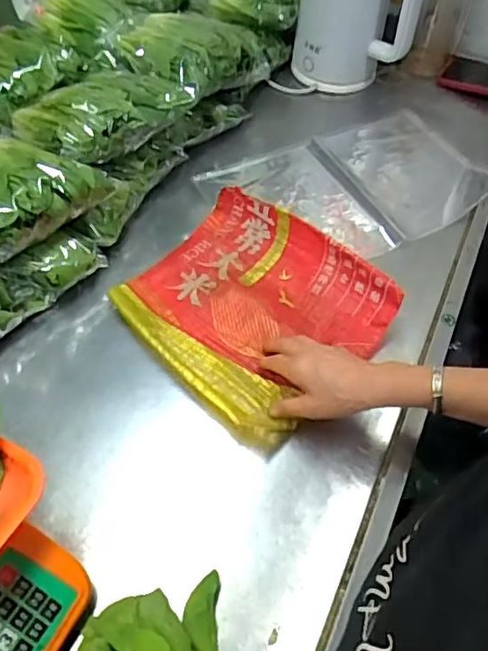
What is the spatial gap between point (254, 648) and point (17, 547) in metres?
0.21

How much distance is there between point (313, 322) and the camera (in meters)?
0.71

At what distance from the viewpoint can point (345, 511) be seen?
57.6 cm

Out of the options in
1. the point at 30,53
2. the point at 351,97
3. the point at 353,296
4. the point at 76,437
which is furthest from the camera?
the point at 351,97

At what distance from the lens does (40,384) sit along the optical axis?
0.73m

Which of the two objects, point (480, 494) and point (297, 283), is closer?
point (480, 494)

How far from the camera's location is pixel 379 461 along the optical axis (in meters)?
0.60

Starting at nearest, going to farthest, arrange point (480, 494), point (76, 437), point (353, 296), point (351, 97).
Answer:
point (480, 494)
point (76, 437)
point (353, 296)
point (351, 97)

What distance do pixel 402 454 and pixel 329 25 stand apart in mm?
644

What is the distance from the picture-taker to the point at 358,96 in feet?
3.25

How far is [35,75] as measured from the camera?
31.12 inches

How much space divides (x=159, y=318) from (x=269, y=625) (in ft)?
1.14

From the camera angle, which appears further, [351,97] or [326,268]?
[351,97]

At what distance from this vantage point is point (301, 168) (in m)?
0.88

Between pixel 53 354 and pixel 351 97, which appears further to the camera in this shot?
pixel 351 97

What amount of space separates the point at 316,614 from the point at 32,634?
23.6cm

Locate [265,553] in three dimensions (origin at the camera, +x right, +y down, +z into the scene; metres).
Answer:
(0.020, 0.210, 0.551)

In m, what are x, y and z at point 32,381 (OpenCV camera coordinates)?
(-0.259, 0.068, 0.741)

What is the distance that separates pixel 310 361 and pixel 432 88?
0.63m

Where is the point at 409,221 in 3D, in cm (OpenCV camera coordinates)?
(22.7, -14.3, 80.7)

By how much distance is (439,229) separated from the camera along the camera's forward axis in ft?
2.64

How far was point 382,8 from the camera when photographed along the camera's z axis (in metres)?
0.90

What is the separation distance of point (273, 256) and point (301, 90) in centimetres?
37.7
